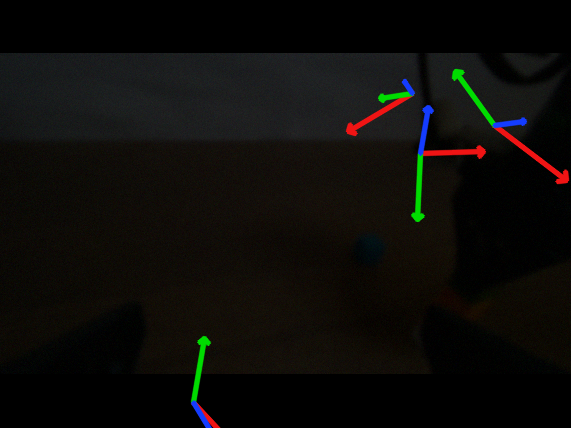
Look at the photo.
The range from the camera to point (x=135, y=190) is 0.434 meters.
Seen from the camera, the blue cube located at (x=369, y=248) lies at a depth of 0.353 meters.
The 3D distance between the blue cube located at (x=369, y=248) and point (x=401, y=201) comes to 0.192 meters.
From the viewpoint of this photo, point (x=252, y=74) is 0.559 meters away.
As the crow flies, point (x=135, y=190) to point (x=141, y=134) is 0.189 meters.
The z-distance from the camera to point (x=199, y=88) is 0.547 meters.
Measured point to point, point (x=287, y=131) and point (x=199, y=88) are 0.208 meters apart.
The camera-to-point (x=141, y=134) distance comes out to 0.568 meters.
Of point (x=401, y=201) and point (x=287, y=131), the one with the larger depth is point (x=287, y=131).
